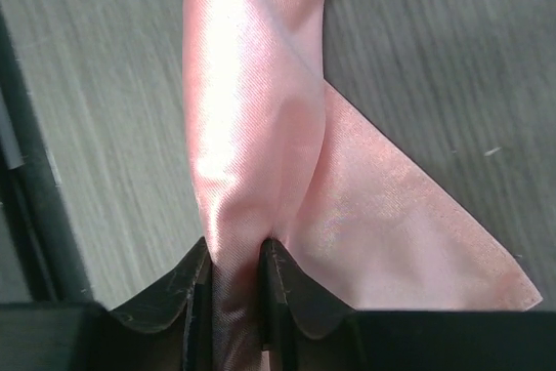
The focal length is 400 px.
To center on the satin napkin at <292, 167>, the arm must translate right.
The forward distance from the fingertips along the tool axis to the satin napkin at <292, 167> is 0.4 in.
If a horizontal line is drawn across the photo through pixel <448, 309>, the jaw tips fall above it.
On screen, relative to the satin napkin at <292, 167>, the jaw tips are lower.
